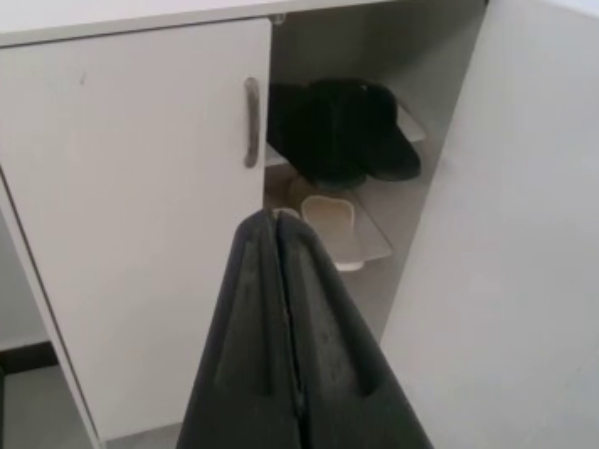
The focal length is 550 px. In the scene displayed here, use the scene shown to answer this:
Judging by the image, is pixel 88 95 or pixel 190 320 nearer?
pixel 88 95

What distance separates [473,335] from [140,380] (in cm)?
40.4

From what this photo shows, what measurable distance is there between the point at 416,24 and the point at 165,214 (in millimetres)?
356

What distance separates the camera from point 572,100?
484mm

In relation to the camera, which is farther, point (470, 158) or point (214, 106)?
point (470, 158)

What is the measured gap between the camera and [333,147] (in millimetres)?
592

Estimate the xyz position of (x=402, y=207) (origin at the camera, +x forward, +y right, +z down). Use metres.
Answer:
(0.727, 0.129, -0.021)

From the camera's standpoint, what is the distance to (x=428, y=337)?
0.731 metres

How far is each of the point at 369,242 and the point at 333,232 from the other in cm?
5.2

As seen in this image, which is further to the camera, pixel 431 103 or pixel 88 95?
pixel 431 103

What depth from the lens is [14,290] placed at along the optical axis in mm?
821

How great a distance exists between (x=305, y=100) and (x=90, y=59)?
28.8 centimetres

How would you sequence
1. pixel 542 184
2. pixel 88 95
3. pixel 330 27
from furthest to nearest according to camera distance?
pixel 330 27
pixel 542 184
pixel 88 95

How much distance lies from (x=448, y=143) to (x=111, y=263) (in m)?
0.381

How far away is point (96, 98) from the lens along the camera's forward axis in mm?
419

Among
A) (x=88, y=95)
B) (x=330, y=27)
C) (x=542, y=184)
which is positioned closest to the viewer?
(x=88, y=95)

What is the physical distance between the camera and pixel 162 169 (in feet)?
1.575

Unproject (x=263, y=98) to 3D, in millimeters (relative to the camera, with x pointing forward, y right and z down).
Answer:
(471, -32, -107)

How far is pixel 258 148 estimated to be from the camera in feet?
1.625

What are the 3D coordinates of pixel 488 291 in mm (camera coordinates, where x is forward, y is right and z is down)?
(616, 201, 73)

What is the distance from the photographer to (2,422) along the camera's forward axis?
0.837m

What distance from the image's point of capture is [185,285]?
582 millimetres

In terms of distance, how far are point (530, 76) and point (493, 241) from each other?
166mm
